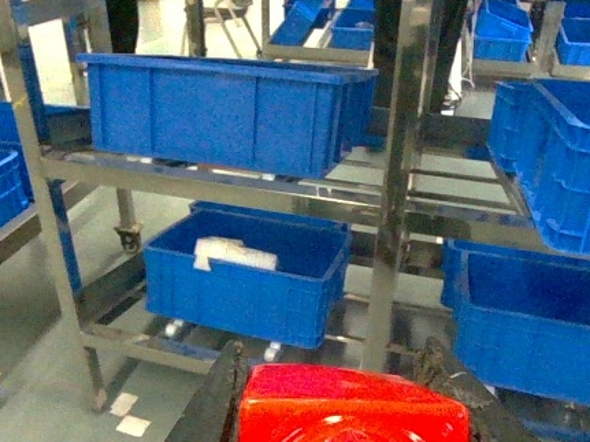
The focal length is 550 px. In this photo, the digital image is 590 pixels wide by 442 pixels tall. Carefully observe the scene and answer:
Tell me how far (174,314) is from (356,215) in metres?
0.564

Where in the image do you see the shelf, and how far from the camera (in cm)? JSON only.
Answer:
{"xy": [397, 169], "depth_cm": 81.0}

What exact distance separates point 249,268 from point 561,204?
62.3cm

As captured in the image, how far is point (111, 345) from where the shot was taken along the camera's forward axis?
46.24 inches

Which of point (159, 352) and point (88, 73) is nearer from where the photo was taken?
point (88, 73)

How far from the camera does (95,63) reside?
3.141ft

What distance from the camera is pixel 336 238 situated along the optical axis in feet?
4.536

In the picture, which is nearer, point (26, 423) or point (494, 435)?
point (494, 435)

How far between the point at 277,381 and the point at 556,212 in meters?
0.711

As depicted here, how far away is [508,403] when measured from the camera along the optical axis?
3.657 ft

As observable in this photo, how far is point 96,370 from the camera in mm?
1265

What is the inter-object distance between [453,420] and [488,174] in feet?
4.371

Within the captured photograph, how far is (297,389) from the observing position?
0.081 metres

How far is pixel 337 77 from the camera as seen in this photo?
2.820 feet

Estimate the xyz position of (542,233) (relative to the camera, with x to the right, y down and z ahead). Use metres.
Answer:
(0.326, 0.017, 0.733)

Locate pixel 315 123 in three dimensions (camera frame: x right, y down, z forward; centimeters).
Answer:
(3.2, -15.6, 89.4)

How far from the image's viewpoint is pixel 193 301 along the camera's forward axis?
47.41 inches

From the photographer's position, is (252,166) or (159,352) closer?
(252,166)
